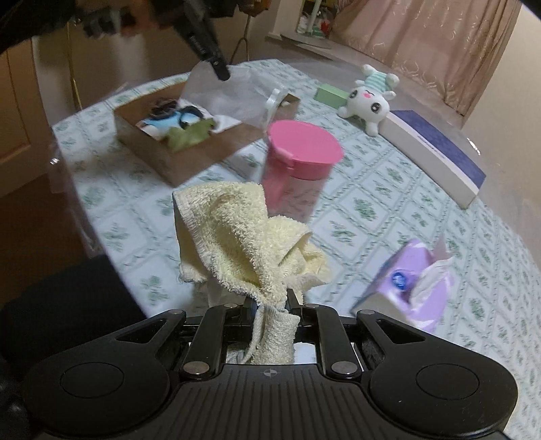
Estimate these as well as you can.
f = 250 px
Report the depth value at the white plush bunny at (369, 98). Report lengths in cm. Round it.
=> The depth is 56 centimetres.
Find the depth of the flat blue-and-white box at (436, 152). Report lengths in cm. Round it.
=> Roughly 55 centimetres from the viewpoint.
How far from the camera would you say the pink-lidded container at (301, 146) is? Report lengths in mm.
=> Close to 264 millimetres.
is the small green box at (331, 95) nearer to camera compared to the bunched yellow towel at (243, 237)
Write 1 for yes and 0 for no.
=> 0
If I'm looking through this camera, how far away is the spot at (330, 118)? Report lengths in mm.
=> Roughly 619 millimetres from the viewpoint.
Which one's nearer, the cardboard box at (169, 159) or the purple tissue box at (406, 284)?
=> Pretty sure it's the purple tissue box.
